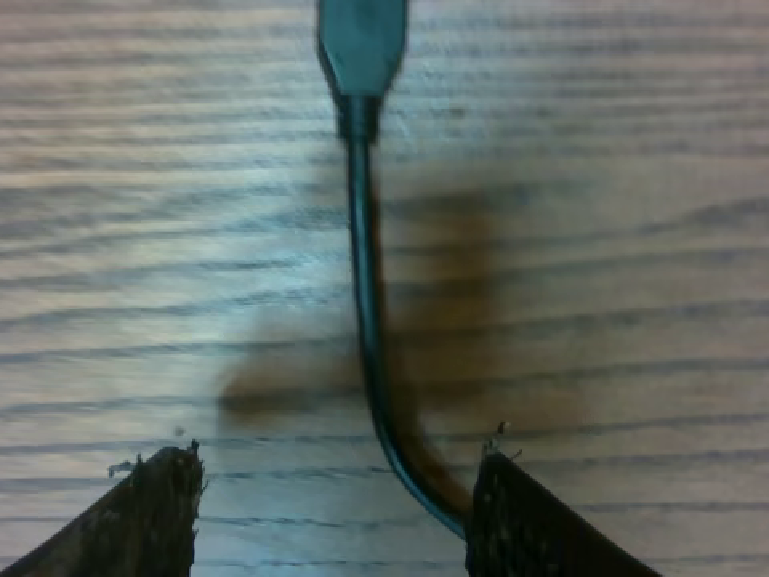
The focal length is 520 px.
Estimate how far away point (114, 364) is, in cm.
11.4
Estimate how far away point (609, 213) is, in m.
0.101
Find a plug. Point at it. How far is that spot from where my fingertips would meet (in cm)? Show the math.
Where the fingertips would meet: pixel (340, 477), depth ≈ 9.5 cm
Plug: pixel (358, 88), depth ≈ 9.8 cm
Forward = object depth - fingertip depth = 9.8 - 9.5 = 0.3 cm
Right of the fingertips ≈ 0.3 cm
Down from the fingertips ≈ -7.2 cm
Straight-line distance = √(forward² + right² + down²) = √(0.3² + 0.3² + (-7.2)²) = 7.2 cm
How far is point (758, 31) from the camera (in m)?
0.094
